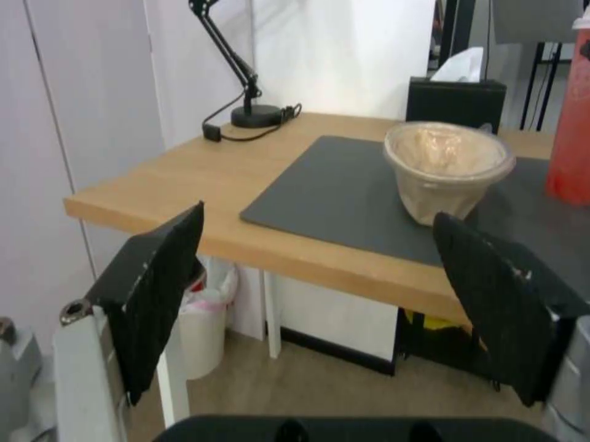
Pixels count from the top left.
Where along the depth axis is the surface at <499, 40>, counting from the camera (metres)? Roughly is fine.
About 1.79 m
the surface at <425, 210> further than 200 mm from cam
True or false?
True
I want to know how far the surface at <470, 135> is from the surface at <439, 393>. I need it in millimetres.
About 954 mm
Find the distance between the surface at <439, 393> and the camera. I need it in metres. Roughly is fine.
About 1.13 m
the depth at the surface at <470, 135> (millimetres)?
About 429 mm
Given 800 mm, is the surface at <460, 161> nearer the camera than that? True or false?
True
